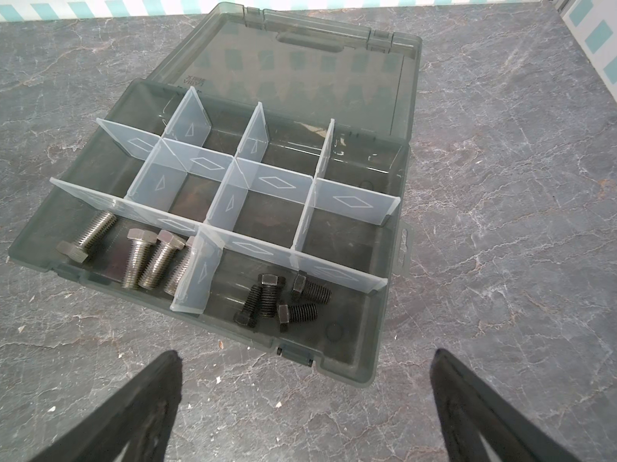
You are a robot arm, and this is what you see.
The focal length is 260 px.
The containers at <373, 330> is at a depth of 19.0 centimeters.
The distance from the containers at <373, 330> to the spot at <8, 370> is 30.5 centimeters.
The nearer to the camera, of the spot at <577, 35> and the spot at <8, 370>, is the spot at <8, 370>.
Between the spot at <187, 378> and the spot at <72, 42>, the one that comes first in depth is the spot at <187, 378>.
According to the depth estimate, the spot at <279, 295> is 23.0 centimeters from the camera.
